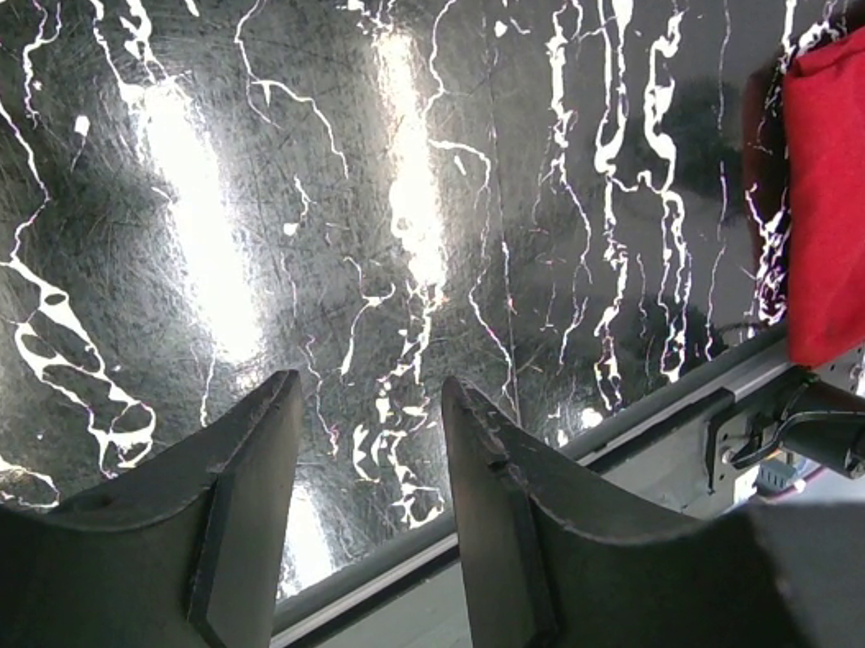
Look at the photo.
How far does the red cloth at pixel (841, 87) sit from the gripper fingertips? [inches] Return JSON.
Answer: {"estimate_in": 16.5}
